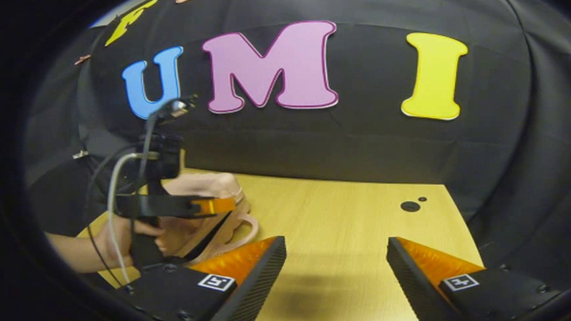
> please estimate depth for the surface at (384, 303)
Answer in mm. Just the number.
245
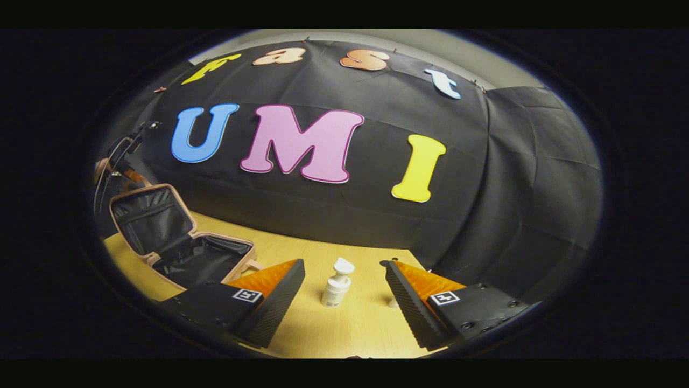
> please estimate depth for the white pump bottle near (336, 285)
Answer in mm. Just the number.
273
